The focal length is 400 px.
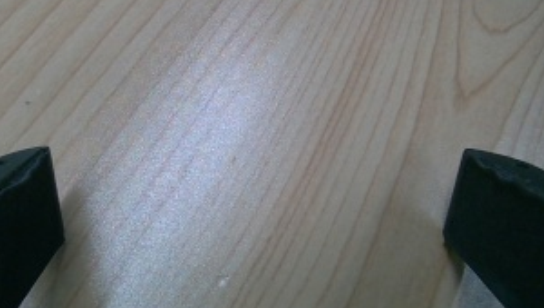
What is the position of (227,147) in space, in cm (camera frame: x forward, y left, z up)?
(10.5, 1.2, 0.2)

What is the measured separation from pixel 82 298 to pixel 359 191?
2.85 inches

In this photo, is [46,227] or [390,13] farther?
[390,13]

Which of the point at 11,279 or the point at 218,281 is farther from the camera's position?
the point at 218,281

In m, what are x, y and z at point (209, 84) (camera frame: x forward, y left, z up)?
(0.113, 0.018, 0.020)

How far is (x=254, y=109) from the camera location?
0.111m

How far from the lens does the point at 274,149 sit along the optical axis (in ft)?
0.348

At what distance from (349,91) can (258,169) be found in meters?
0.036

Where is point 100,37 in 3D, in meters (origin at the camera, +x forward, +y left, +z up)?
(0.115, 0.052, 0.035)

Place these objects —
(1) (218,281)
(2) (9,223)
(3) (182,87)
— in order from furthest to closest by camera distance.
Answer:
(3) (182,87) > (1) (218,281) > (2) (9,223)

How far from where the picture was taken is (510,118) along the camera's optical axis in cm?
11.8

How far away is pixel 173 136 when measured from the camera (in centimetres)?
10.4

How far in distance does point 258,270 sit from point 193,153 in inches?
1.37

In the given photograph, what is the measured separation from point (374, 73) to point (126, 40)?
7.5 centimetres

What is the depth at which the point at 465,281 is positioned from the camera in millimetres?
97

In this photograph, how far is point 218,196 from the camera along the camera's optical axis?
0.099m

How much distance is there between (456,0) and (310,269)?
10.1 centimetres

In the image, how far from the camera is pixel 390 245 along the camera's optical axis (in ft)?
0.325

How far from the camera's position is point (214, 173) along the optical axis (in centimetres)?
10.1

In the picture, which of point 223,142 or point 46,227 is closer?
point 46,227

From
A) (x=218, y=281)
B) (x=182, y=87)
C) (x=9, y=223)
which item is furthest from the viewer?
(x=182, y=87)

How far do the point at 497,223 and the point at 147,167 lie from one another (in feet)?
0.255

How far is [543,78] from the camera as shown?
0.412ft
